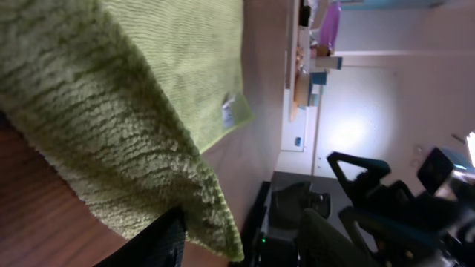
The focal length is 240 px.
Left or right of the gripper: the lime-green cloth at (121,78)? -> Left.
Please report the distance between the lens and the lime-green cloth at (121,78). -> 8 centimeters.
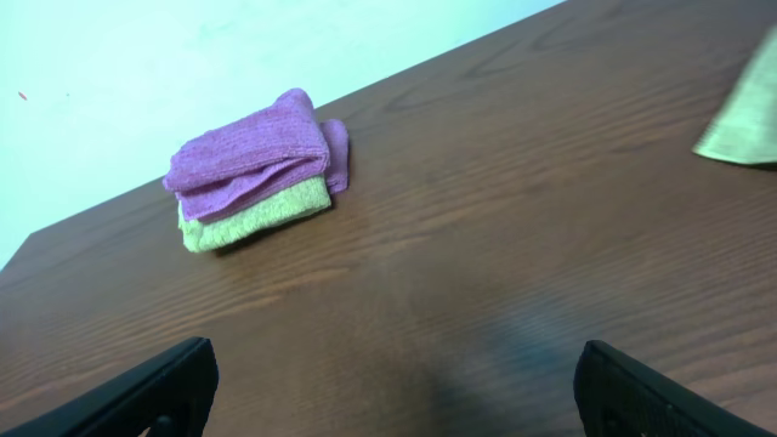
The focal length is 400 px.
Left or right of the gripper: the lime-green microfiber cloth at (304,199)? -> Left.
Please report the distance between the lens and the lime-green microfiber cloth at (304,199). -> 38 centimeters.
